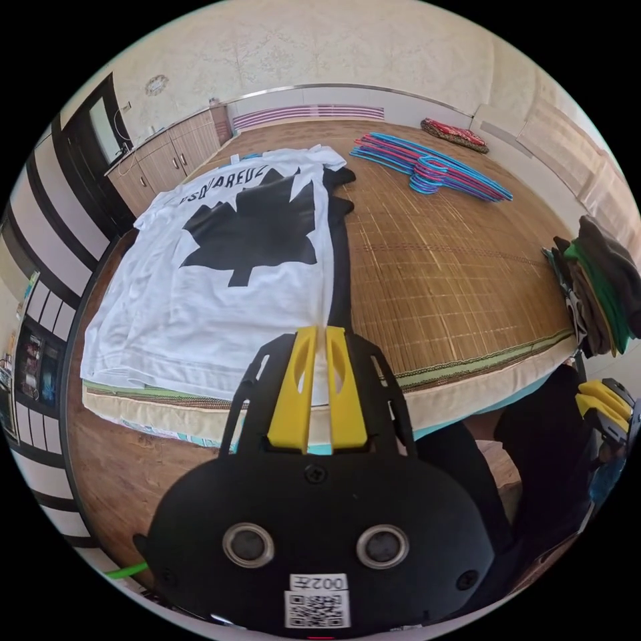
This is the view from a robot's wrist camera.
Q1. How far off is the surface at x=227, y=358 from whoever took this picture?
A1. 7.6 inches

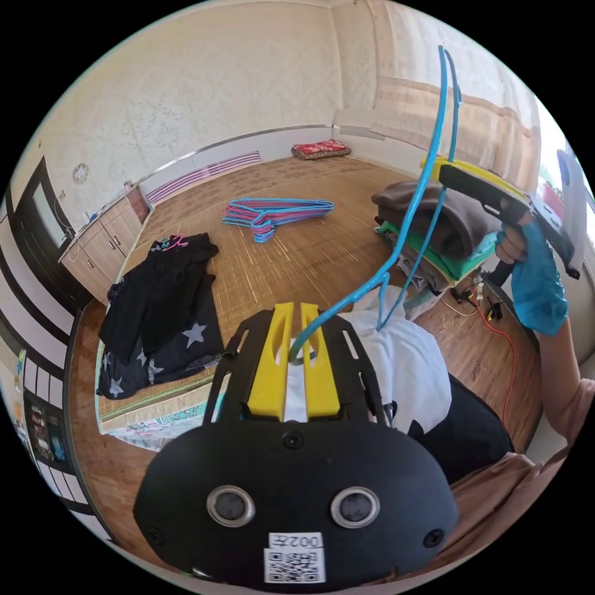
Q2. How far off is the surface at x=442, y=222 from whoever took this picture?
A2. 10.0 inches

